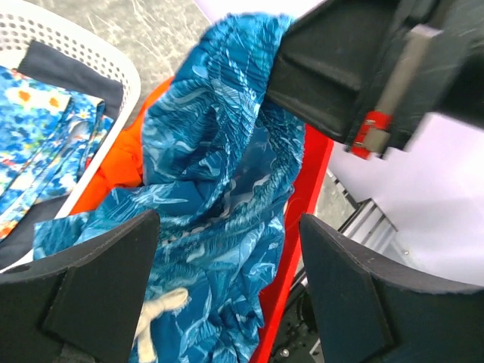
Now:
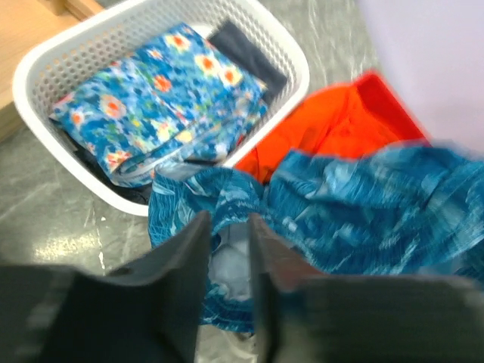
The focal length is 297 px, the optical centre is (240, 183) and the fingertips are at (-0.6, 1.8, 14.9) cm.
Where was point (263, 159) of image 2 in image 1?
[113, 177]
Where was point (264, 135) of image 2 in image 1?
[106, 153]
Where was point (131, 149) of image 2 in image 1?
out of view
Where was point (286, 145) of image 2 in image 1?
[133, 157]
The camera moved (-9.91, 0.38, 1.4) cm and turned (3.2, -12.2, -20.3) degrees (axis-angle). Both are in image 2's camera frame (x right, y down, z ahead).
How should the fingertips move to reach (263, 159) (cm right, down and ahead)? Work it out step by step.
Match in image 1: (113, 177)
Lens distortion: small
With the camera's turn undone = (113, 177) rotated by (-3.2, 12.2, 20.3) degrees = (188, 163)
Shift in x = 188 − 263 = -75 px
Pixels from centre = 188 − 240 = -52 px
Depth = (focal length × move right − pixels from centre × move ahead) / shift = (297 × (-9.91) − (-52) × 1.4) / (-75) = (-2943.27 − (-72.8)) / (-75) = -2870.47 / (-75) = 38.3 cm
Right of the camera = (x − centre x) × depth / focal length = (263 − 240) × 38.3 / 297 = 3.0 cm
Down from the camera = (y − centre y) × depth / focal length = (159 − 183) × 38.3 / 297 = -3.1 cm
From the fingertips = (right, down, depth) − fingertips = (3.0, -3.1, 38.3) − (-0.6, 1.8, 14.9) = (3.6, -4.9, 23.4) cm
Would the fingertips close on that exact spot? no
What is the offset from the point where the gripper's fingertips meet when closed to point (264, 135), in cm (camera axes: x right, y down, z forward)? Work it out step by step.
Match in image 1: (106, 153)
Lens distortion: small
With the camera's turn undone = (106, 153) rotated by (-3.2, 12.2, 20.3) degrees = (190, 140)
Shift in x = 190 − 264 = -74 px
Pixels from centre = 190 − 240 = -50 px
Depth = (focal length × move right − pixels from centre × move ahead) / shift = (297 × (-9.91) − (-50) × 1.4) / (-74) = (-2943.27 − (-70)) / (-74) = -2873.27 / (-74) = 38.8 cm
Right of the camera = (x − centre x) × depth / focal length = (264 − 240) × 38.8 / 297 = 3.1 cm
Down from the camera = (y − centre y) × depth / focal length = (135 − 183) × 38.8 / 297 = -6.3 cm
From the fingertips = (right, down, depth) − fingertips = (3.1, -6.3, 38.8) − (-0.6, 1.8, 14.9) = (3.7, -8.1, 23.9) cm
Would the fingertips close on that exact spot? no
